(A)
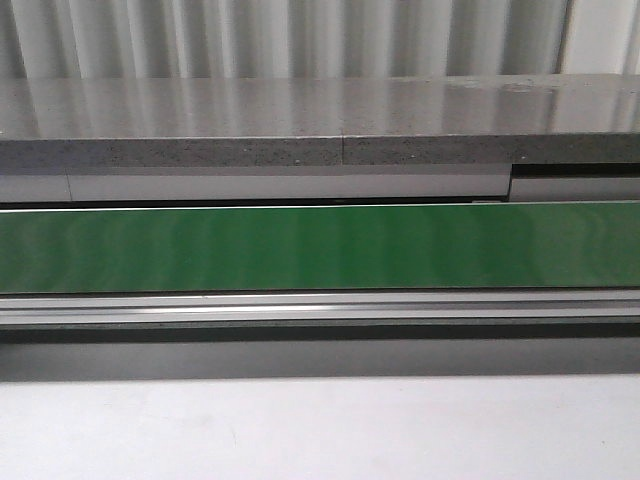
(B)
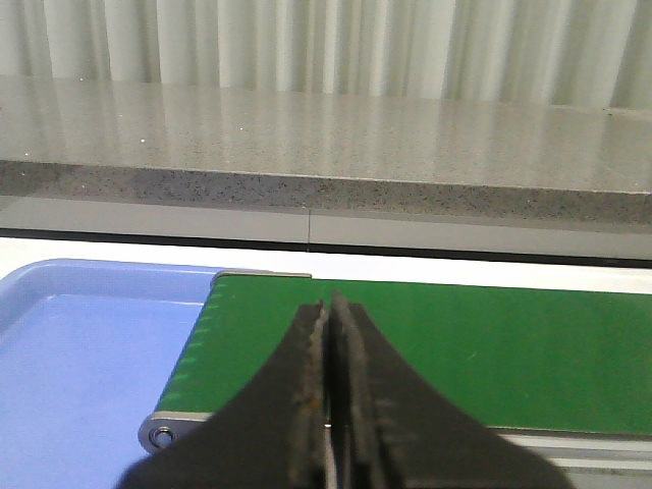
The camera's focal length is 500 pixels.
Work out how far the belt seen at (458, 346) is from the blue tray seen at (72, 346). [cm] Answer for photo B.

Around 31.3 cm.

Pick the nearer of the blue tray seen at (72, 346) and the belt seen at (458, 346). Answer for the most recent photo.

The belt.

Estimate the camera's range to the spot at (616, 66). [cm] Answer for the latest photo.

Around 98.3 cm.

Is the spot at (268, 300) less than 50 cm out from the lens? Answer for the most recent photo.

Yes.

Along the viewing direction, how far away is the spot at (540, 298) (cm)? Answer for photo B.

Around 39.3 cm.

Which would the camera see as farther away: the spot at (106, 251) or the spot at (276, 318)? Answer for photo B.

The spot at (106, 251).

